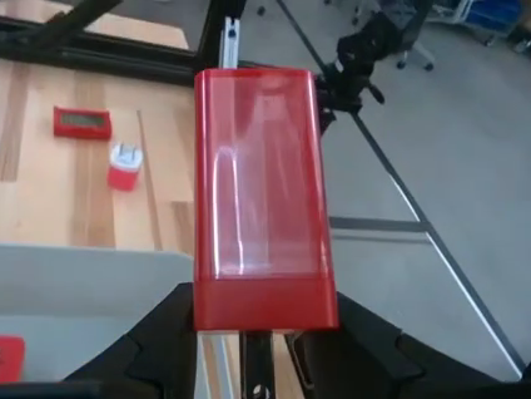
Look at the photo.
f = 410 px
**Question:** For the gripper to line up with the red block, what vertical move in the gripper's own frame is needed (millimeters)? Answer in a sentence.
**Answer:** In the gripper frame, the vertical correction needed to align with the red block is 33 mm up.

